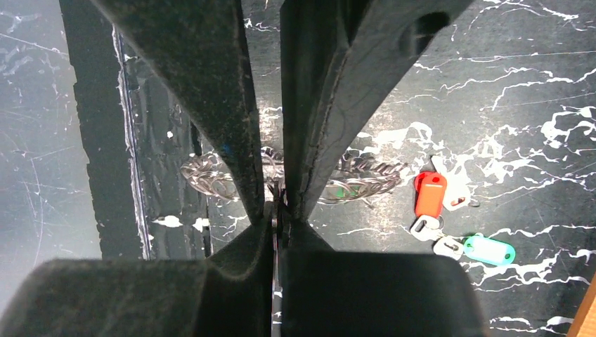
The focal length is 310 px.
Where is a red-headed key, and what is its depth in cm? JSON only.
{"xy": [433, 185], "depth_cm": 26.9}
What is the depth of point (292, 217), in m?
0.11
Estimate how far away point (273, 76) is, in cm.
27.9
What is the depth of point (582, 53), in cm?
24.8
